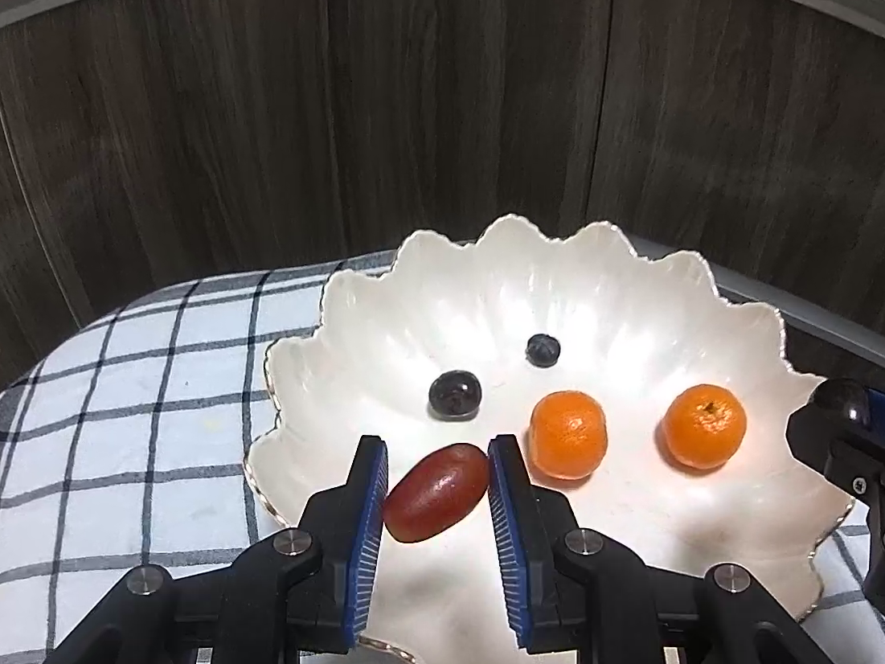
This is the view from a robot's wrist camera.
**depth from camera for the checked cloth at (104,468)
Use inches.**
9.4

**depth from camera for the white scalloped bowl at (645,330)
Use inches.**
11.6

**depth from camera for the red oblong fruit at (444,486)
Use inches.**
4.2

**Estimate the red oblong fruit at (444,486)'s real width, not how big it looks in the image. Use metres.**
0.016

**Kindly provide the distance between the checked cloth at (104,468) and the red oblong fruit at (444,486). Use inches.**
9.6

